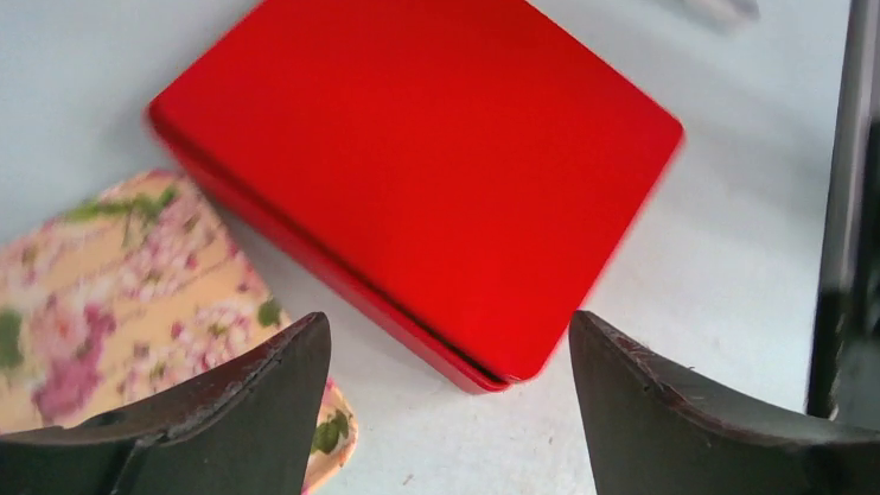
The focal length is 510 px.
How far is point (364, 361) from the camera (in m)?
0.314
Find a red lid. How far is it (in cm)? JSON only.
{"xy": [406, 109], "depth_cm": 28.7}
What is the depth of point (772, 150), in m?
0.410
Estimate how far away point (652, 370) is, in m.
0.097
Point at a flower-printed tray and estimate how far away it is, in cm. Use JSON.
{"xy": [119, 300], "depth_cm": 29.7}
